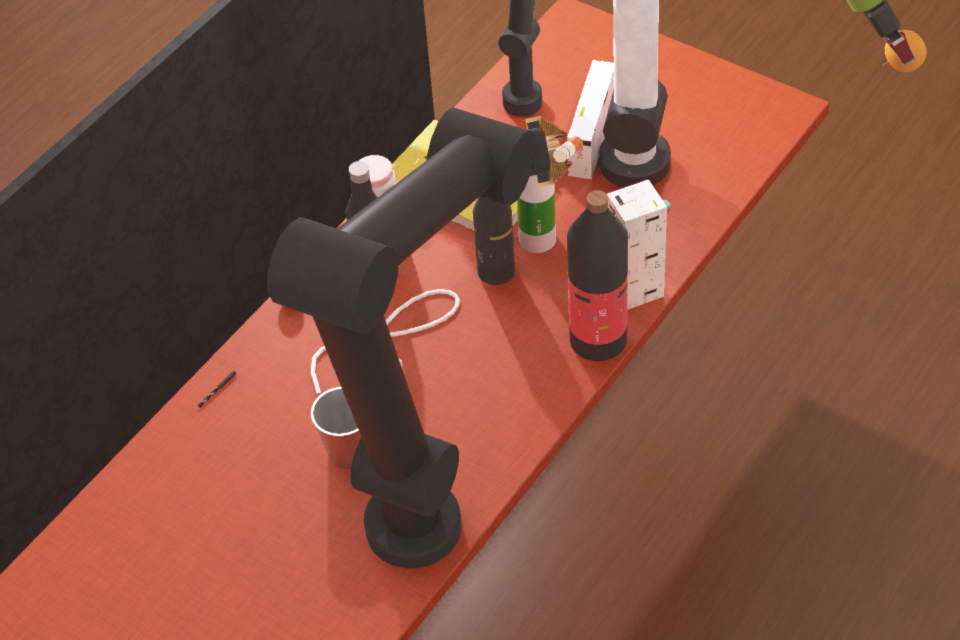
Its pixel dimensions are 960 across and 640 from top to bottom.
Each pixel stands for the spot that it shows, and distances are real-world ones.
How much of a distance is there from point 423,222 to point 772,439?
4.892ft

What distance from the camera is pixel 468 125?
249.3cm

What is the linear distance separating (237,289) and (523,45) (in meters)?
0.801

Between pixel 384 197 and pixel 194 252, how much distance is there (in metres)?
1.170

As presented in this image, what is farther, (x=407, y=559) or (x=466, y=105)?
(x=466, y=105)

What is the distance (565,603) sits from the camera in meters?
3.376

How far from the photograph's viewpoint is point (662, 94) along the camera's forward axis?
3.030 meters

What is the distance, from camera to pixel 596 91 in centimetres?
311.5

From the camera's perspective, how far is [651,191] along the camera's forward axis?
110.43 inches

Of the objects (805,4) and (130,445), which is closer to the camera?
(130,445)

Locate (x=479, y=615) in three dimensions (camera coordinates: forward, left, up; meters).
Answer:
(3.369, 0.001, -0.526)

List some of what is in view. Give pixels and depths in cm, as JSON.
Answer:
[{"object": "box", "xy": [591, 118], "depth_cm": 307.5}, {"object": "bottle", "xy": [493, 241], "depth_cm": 289.5}]

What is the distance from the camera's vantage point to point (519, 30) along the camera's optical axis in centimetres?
307.8

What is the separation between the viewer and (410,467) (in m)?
2.493

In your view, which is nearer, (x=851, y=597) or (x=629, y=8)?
(x=629, y=8)

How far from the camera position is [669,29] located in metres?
4.344

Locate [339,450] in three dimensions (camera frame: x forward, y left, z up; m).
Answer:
(2.712, 0.201, -0.187)

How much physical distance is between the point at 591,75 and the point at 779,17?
1.343 meters
